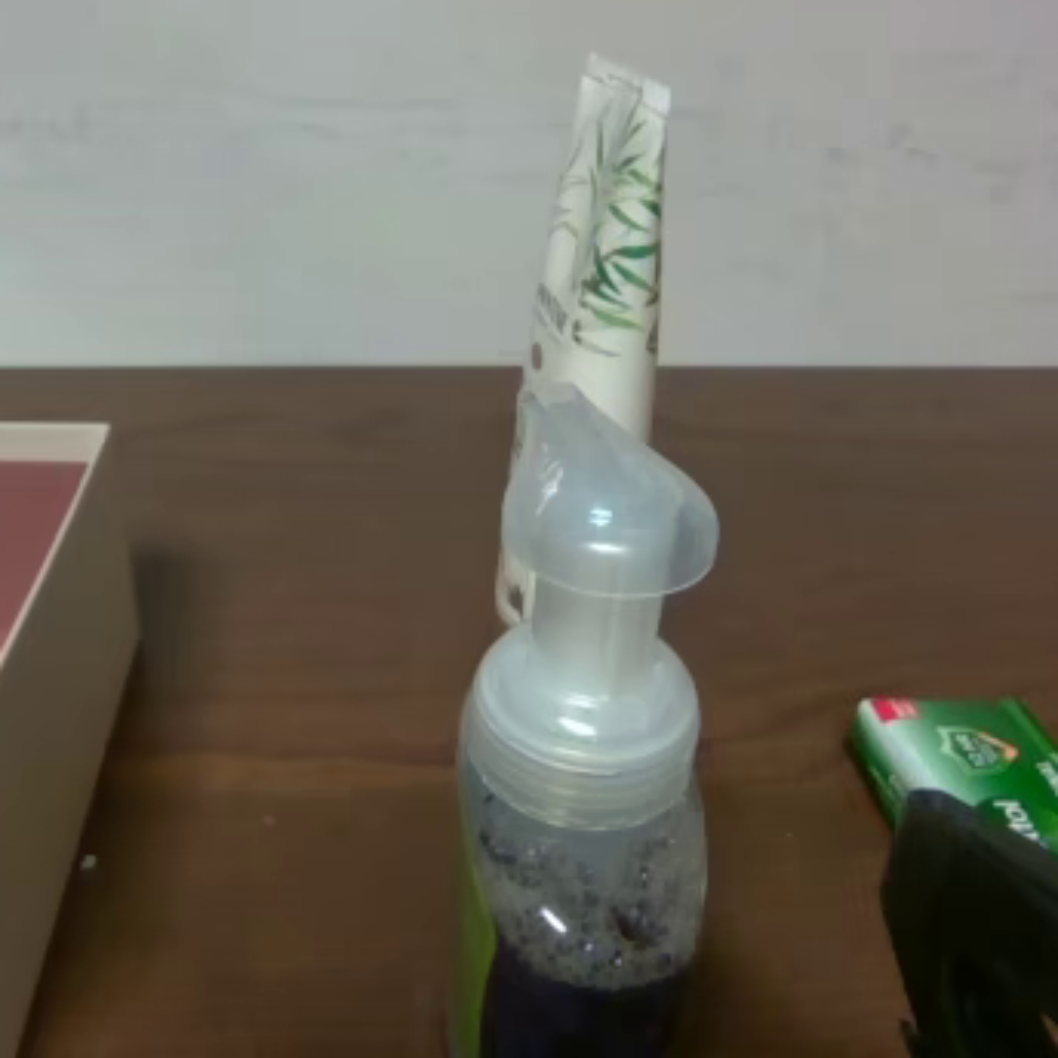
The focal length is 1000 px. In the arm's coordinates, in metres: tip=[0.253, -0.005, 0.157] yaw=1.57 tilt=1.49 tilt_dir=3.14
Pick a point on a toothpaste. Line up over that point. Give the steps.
Toothpaste: pixel (970, 748)
Where the gripper would land: below the picture
Offset right in the picture ≈ 0.171 m
Offset up in the picture ≈ 0.161 m
Picture right, in the arm's axes = (cos(yaw), sin(yaw)) = (cos(1.57), sin(1.57)) = (0.001, 1.000)
Picture up, in the arm's axes = (-sin(yaw), cos(yaw)) = (-1.000, 0.001)
Move = offset right * picture right + offset up * picture up = 0.171 * (0.001, 1.000) + 0.161 * (-1.000, 0.001) = (-0.161, 0.171) m
Target = tip + move = (0.253, -0.005) + (-0.161, 0.171) = (0.092, 0.166) m
Length of the move = sqrt((-0.161)^2 + 0.171^2) = 0.235 m
Lined up already (within 0.02 m)? 0.235 >= 0.02, so no
